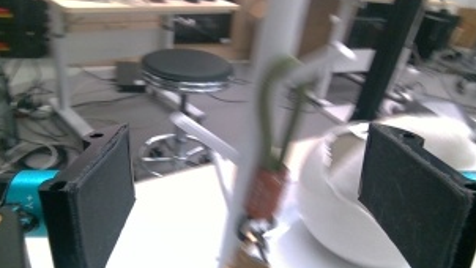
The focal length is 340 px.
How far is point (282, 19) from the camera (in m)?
0.164
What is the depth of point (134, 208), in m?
0.351
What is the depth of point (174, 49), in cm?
124.6
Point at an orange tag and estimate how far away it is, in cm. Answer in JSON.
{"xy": [267, 186], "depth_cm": 20.1}
